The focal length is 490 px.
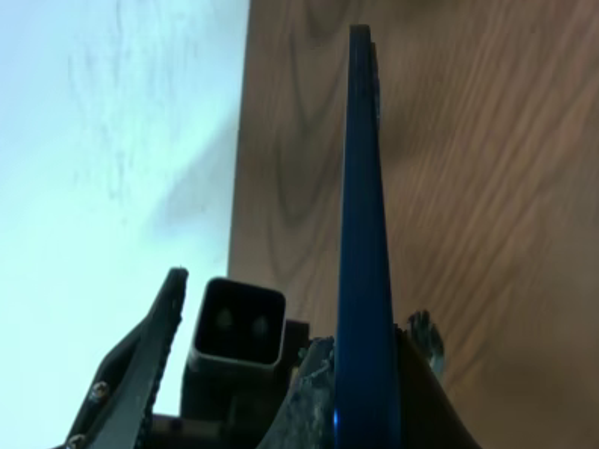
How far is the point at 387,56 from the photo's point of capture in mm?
406

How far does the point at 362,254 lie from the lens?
0.285 ft

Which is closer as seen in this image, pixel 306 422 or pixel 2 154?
pixel 306 422

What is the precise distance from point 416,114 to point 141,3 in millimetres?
257

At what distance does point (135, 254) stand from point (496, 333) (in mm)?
383

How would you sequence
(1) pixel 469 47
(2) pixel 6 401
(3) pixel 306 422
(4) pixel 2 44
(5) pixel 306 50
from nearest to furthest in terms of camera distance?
(3) pixel 306 422, (1) pixel 469 47, (4) pixel 2 44, (5) pixel 306 50, (2) pixel 6 401

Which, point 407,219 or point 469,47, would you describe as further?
point 407,219

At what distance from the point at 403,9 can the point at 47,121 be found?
1.010 feet

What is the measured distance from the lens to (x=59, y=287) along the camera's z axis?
1.674 ft

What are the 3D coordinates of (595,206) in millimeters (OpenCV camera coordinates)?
(207, -12, 322)

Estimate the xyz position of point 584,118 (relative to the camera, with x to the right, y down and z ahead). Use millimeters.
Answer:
(194, -72, 311)

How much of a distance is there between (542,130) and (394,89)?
0.431ft

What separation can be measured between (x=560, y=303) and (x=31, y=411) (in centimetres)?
53.7

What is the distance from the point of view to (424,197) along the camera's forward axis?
42.2 cm

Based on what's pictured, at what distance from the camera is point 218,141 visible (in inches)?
22.26

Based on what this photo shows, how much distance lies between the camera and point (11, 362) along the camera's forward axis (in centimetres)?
50.8

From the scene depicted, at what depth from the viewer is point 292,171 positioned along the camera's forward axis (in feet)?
1.75

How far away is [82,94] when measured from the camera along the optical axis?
0.44 metres

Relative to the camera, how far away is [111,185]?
499 millimetres

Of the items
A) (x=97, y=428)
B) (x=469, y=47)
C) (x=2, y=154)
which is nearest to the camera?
(x=97, y=428)

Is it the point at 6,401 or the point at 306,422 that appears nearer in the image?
the point at 306,422

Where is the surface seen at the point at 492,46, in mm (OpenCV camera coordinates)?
(142, -131, 342)

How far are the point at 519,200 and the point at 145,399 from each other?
0.31 metres
